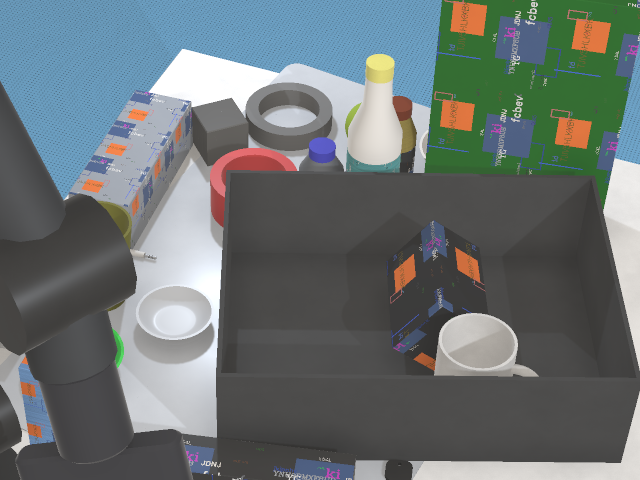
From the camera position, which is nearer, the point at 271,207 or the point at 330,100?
the point at 271,207

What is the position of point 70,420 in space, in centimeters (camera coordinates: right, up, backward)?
(-17.5, -12.6, -104.7)

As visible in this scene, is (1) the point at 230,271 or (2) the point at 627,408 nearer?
(2) the point at 627,408

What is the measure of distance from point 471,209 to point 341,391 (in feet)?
1.093

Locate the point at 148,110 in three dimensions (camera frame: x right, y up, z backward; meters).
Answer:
(-0.203, 0.153, -1.770)

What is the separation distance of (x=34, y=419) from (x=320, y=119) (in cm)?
61.9

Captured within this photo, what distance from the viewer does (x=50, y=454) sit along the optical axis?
3.564 feet

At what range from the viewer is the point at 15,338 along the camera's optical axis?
1.005 meters

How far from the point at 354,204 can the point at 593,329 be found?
11.47 inches

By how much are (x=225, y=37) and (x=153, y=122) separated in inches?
67.27

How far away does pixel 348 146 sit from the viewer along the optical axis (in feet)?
5.405

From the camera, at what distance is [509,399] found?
1420mm

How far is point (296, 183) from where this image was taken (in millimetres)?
1622

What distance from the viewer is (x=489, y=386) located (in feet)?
4.617

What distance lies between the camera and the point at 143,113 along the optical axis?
176.5cm

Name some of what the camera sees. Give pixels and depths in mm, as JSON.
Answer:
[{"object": "cube", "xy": [218, 129], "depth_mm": 1773}]

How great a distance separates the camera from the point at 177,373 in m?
1.556
